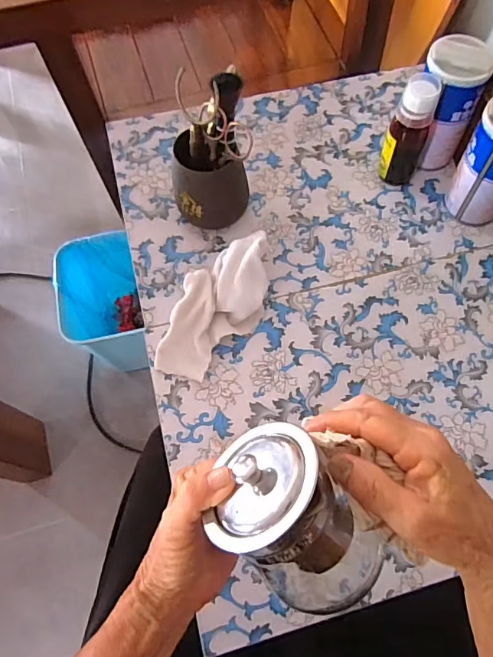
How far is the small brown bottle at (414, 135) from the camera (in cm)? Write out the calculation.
Opposite edges: (431, 73), (387, 184)
Actual size ~ 12.8 cm
Apparent size = sqrt((431 - 387)**2 + (184 - 73)**2) = 119 px
Focal length ~ 460 px
Distance from the camera = focal length * actual size / apparent size = 460 * 12.8 / 119 = 49.5 cm
